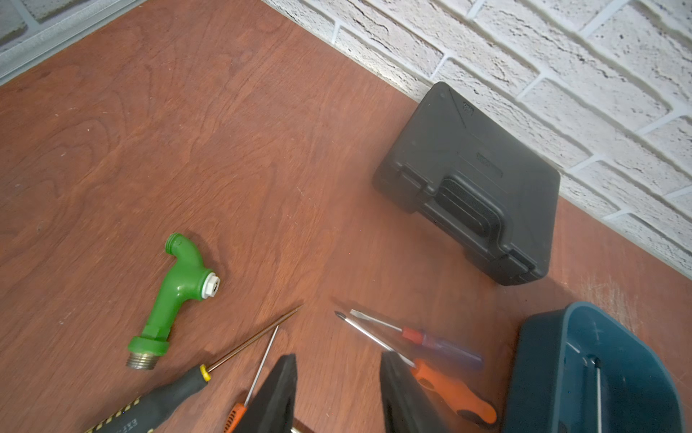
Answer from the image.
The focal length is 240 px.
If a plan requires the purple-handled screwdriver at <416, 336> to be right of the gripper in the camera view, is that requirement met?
yes
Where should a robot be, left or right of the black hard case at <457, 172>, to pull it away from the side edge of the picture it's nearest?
left
